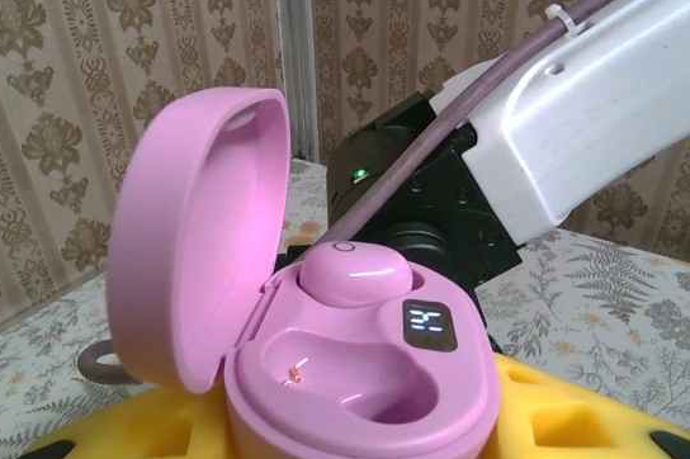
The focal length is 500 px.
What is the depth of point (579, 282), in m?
0.57
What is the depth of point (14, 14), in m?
0.49
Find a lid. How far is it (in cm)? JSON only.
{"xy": [170, 270], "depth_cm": 5.3}
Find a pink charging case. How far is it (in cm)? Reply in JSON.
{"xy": [353, 355], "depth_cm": 7.4}
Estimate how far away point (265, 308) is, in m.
0.09
